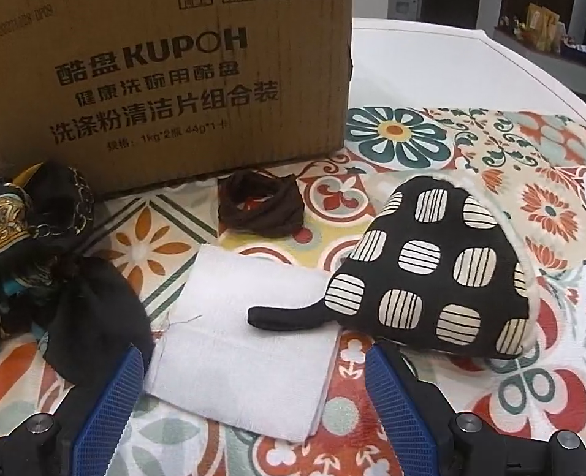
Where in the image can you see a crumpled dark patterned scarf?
(26,247)

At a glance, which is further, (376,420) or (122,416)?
(376,420)

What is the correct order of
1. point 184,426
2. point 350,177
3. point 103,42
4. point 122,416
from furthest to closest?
point 350,177 → point 103,42 → point 184,426 → point 122,416

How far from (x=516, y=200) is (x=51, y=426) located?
27.7 centimetres

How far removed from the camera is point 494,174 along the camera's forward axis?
250mm

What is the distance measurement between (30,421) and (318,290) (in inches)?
5.31

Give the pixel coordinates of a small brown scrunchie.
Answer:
(258, 203)

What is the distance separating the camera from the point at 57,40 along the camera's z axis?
14.3cm

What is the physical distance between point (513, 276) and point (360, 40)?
421 mm

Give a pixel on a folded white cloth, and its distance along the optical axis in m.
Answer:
(247, 350), 0.154 m

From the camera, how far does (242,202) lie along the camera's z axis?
210 millimetres

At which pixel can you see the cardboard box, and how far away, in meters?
[161,75], 0.178 meters

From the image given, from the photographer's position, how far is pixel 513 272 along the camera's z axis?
12.4 cm

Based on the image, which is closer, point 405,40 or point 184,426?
point 184,426

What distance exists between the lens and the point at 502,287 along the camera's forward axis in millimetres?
124

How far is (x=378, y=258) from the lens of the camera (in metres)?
0.156

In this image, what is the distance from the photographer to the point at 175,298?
0.579 feet

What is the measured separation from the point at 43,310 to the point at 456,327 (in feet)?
0.612

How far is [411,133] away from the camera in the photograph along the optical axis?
0.277m

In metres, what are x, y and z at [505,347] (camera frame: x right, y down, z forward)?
(0.083, 0.041, 0.124)

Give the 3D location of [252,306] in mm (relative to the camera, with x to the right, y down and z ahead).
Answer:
(-18, 30, 165)
